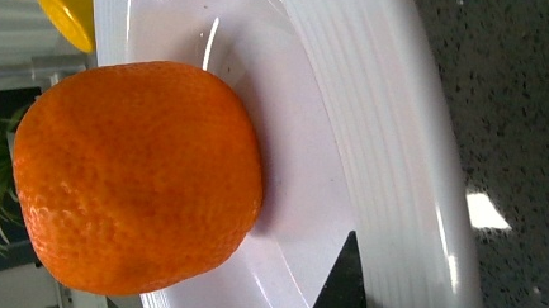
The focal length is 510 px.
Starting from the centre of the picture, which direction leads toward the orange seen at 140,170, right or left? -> left
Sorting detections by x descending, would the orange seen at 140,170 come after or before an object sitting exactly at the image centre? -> after
